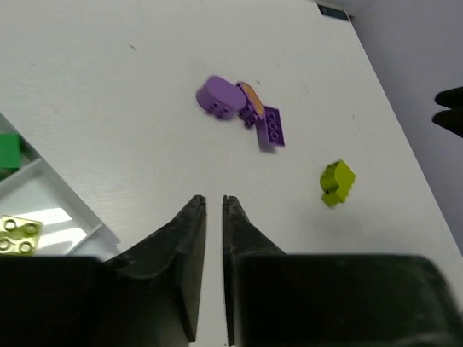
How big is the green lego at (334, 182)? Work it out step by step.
Actual size ~ 5.3 cm
Endpoints: (323, 171), (347, 196)
Apparent size = sqrt((347 - 323)**2 + (196 - 171)**2) = 35 px
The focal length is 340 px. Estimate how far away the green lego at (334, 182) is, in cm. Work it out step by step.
Distance = focal length * actual size / apparent size = 340 * 5.3 / 35 = 51.5 cm
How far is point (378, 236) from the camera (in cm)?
56.7
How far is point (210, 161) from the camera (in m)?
0.439
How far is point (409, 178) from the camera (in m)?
0.692
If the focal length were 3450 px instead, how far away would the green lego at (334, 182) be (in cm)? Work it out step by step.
Distance = focal length * actual size / apparent size = 3450 * 5.3 / 35 = 522.4 cm
